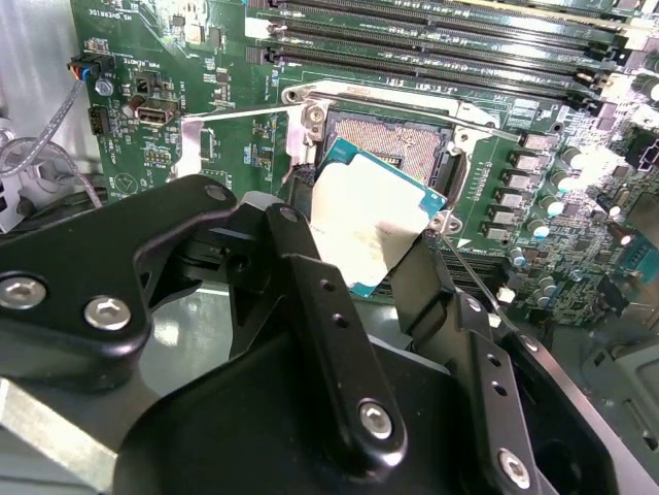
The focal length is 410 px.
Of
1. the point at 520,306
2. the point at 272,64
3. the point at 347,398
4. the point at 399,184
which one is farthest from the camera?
the point at 520,306

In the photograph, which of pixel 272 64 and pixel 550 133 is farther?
pixel 550 133

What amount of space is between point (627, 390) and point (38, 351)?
0.246 metres

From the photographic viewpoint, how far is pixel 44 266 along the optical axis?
6.4 cm

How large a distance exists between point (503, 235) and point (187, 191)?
0.174m

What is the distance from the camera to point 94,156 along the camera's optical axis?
0.731 feet

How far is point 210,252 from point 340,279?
1.41 inches

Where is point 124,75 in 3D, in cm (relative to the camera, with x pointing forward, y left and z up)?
(18.6, 9.4, 7.8)

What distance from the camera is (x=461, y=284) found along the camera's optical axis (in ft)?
0.792

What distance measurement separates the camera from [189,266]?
4.05 inches

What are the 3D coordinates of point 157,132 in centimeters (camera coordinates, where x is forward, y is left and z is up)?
(20.0, 8.5, 5.6)

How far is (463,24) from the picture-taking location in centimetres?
16.6

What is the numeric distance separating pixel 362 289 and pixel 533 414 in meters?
0.078

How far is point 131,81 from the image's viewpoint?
0.187 meters

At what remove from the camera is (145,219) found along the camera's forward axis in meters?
0.085

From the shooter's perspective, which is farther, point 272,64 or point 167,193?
point 272,64

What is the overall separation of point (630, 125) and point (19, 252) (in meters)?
0.235

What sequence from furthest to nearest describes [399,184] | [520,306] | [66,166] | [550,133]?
[520,306] → [66,166] → [550,133] → [399,184]

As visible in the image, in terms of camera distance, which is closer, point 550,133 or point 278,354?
point 278,354

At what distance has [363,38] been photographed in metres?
0.170

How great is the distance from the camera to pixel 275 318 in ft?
0.298

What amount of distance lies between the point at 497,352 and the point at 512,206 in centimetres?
13.2

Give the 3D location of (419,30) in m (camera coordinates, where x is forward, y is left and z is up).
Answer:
(0.167, -0.038, 0.089)
